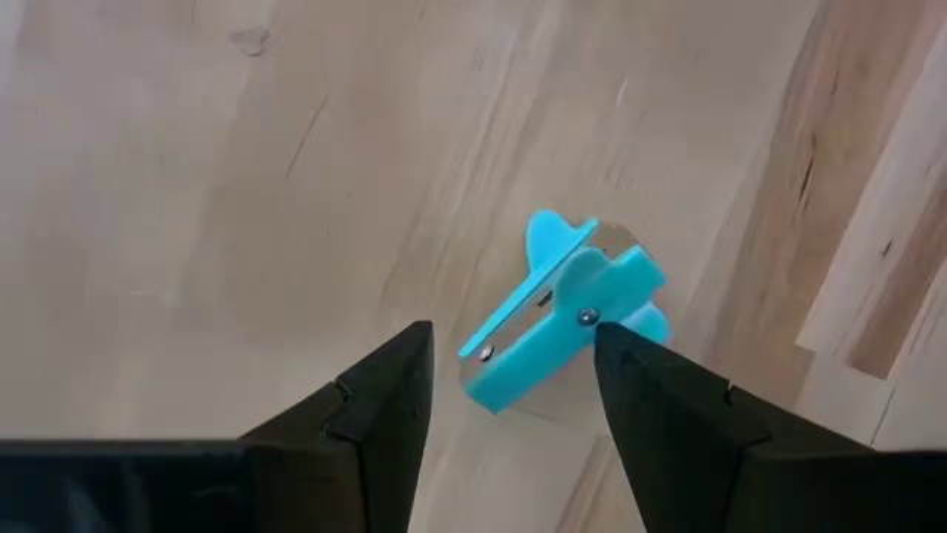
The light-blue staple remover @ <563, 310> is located 14 mm from the end effector's fingertips.
